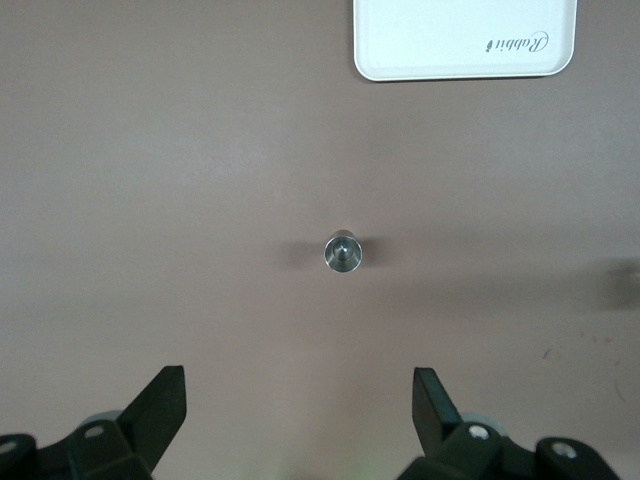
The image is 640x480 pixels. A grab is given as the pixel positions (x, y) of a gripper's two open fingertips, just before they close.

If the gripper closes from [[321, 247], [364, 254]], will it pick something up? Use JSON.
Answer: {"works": true}

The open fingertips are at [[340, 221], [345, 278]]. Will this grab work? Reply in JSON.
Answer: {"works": true}

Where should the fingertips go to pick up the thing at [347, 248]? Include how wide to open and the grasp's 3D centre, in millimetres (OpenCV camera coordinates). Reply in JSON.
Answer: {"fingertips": [[317, 252], [368, 248]], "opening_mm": 68, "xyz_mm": [26, 8, 518]}

